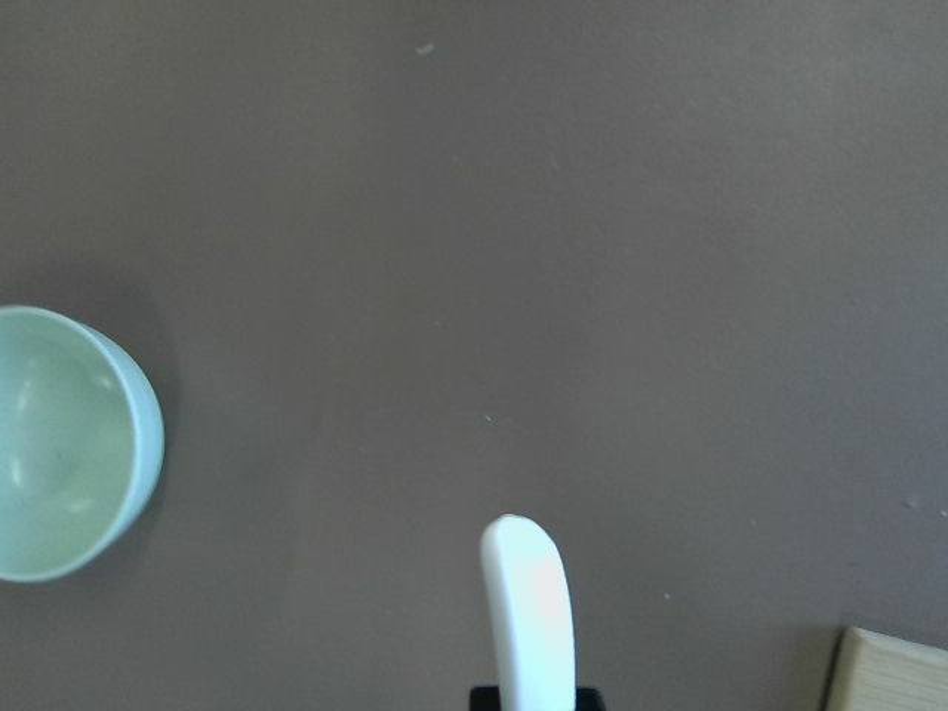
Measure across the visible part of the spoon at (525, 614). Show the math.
Physical size ~ 1.6 cm
Endpoints: (490, 619), (571, 608)
Size in pixels = sqrt((571 - 490)**2 + (619 - 608)**2) = 82 px
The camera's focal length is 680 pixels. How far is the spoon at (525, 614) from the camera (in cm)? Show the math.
Depth = focal length * physical size / size in pixels = 680 * 1.6 / 82 = 13.3 cm
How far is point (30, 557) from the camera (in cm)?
35.3
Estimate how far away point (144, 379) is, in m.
0.365
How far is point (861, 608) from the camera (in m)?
0.329
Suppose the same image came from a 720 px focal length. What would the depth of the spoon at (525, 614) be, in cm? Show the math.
Depth = focal length * physical size / size in pixels = 720 * 1.6 / 82 = 14.0 cm
